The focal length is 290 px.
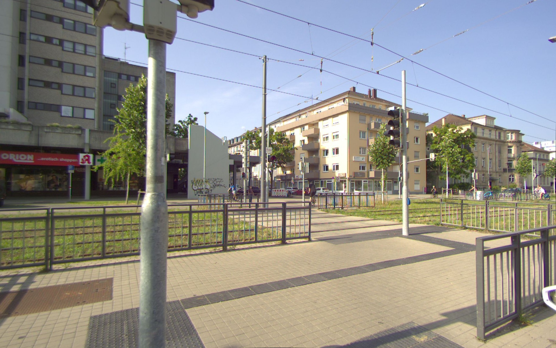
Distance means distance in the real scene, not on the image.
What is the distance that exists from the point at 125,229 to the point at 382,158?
18358 mm

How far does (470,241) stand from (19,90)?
47744mm

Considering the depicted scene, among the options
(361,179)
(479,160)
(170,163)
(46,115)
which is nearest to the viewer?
(46,115)

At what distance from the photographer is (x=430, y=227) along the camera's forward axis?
8839 mm

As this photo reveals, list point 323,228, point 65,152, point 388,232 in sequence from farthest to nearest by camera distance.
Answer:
point 65,152
point 323,228
point 388,232

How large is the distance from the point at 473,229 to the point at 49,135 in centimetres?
3245

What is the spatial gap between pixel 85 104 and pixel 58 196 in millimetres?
14095

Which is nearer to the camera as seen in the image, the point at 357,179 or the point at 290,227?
the point at 290,227

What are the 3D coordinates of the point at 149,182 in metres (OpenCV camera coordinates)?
(-0.81, 0.04, 1.77)

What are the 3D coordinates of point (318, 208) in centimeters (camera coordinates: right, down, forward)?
(214, 175, 1594)

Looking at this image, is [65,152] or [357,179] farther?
[357,179]

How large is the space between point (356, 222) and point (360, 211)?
15.0ft

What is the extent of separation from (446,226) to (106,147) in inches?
1174

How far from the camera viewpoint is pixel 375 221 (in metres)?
10.8

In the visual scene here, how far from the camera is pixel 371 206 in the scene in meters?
18.0

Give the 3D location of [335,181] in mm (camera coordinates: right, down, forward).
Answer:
(10107, 1005, 52014)

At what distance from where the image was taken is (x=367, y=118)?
5172 centimetres

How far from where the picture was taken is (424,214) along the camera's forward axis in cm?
1379

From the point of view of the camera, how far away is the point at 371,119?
5216 cm

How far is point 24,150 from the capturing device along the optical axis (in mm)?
30549

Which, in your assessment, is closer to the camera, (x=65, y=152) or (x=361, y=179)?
(x=65, y=152)

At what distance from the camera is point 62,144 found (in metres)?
26.5

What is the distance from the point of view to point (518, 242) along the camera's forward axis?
23.0ft
